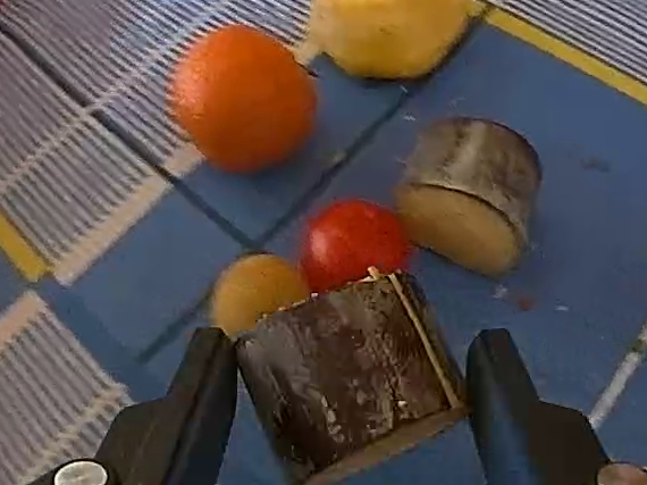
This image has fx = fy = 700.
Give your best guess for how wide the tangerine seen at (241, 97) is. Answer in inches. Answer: I'd estimate 1.4 inches.
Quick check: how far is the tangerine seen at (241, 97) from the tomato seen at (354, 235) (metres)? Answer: They're about 0.046 metres apart.
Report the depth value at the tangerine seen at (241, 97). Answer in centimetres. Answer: It's about 17.6 centimetres away.
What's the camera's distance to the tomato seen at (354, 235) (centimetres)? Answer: Roughly 16.2 centimetres.
